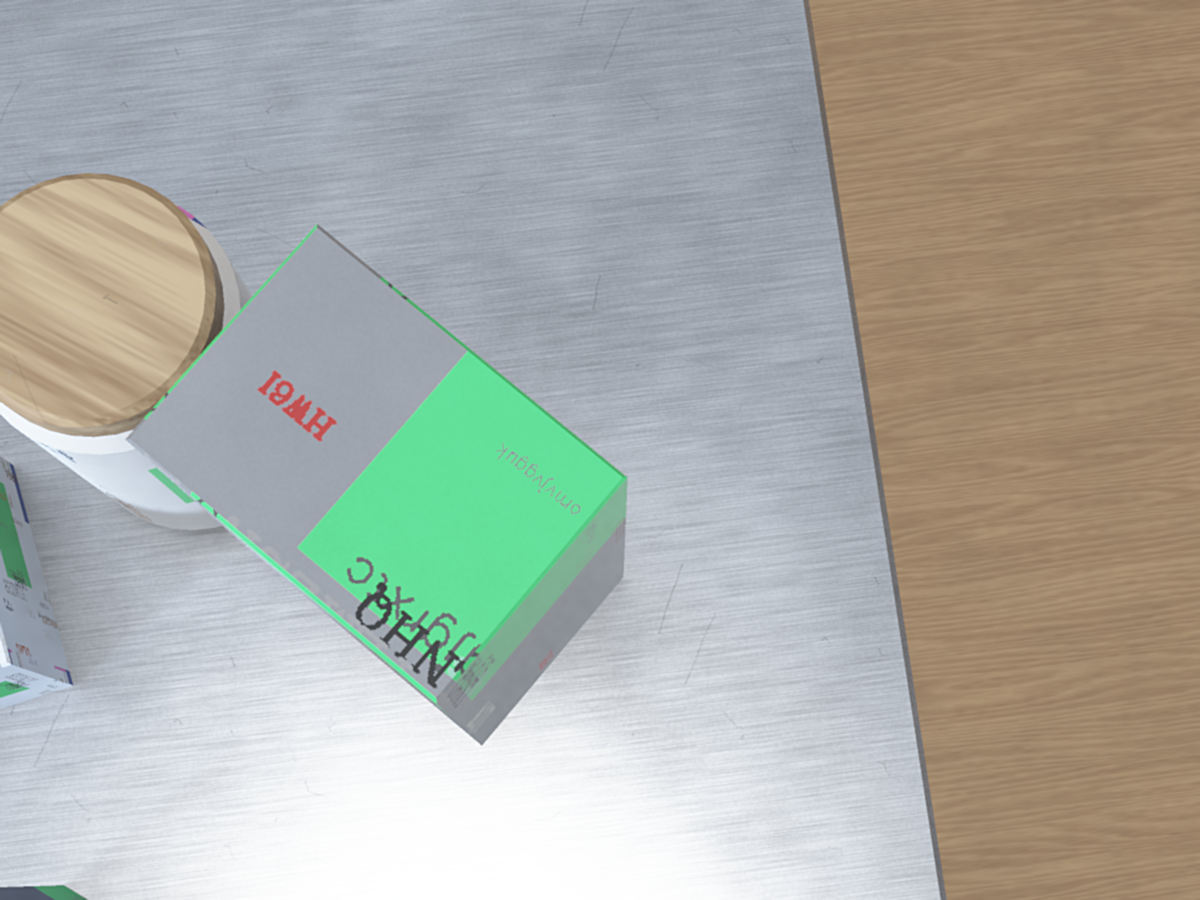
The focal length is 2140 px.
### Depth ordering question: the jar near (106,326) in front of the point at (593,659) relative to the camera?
Yes.

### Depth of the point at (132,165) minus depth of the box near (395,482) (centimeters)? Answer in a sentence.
It's 18.0 centimetres farther away.

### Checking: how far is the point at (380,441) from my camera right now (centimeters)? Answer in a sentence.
The depth is 45.1 centimetres.

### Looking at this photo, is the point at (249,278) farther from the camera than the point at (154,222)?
Yes.

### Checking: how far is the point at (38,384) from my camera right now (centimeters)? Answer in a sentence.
It's about 47.4 centimetres away.

